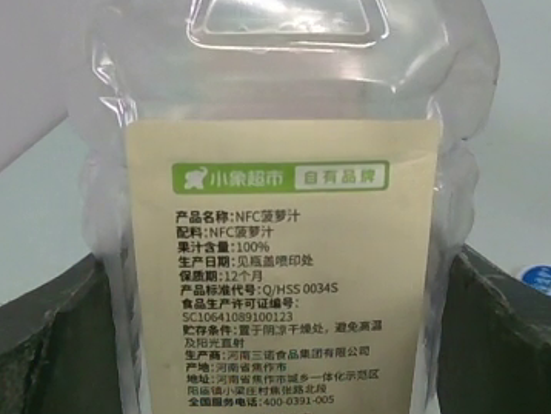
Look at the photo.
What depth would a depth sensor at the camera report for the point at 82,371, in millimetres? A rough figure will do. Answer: About 102 mm.
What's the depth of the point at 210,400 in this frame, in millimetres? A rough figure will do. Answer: About 123 mm.
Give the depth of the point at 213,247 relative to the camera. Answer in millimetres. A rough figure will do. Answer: About 108 mm.
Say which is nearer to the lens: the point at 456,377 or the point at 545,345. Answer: The point at 545,345.
